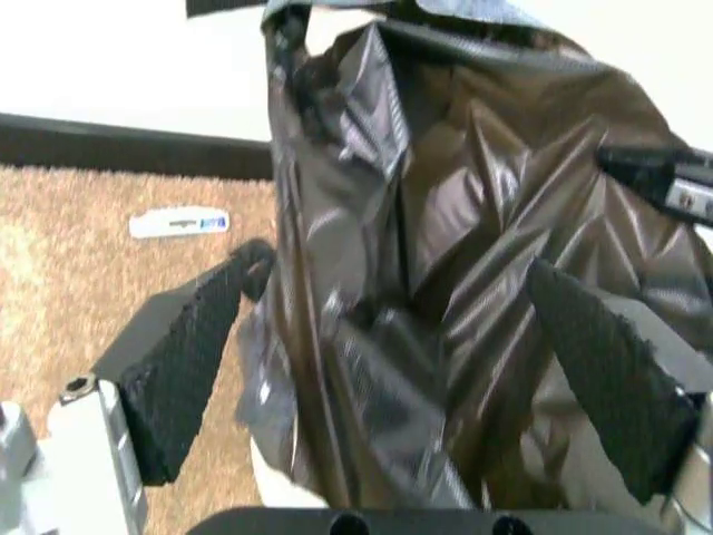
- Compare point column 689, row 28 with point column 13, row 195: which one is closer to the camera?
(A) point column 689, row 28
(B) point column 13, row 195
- (B)
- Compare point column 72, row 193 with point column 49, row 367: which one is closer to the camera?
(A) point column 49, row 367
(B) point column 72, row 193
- (A)
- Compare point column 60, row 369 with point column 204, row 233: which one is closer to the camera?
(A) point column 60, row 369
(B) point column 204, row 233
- (A)
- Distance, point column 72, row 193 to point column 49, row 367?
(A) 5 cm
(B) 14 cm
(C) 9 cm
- (B)
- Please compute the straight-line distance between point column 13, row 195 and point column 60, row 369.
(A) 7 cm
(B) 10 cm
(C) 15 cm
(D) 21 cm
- (C)
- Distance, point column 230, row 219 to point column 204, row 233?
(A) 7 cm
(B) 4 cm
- (B)
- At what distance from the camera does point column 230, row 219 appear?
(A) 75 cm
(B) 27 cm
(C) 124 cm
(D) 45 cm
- (D)
